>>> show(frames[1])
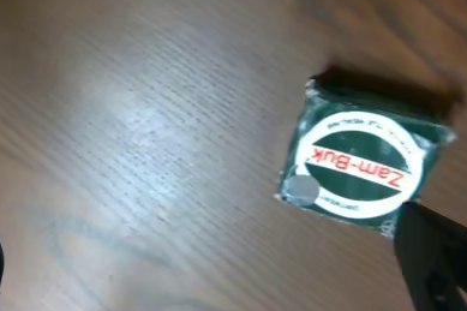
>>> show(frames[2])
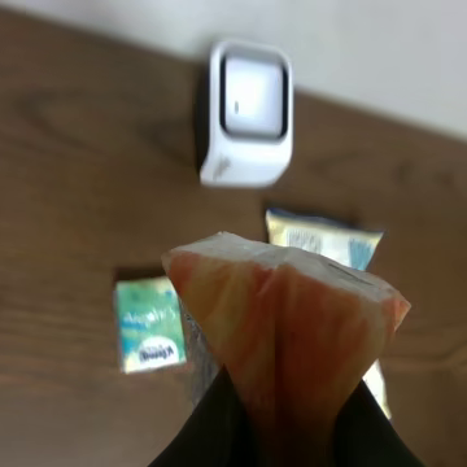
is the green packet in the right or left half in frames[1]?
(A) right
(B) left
A

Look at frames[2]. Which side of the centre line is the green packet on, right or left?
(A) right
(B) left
B

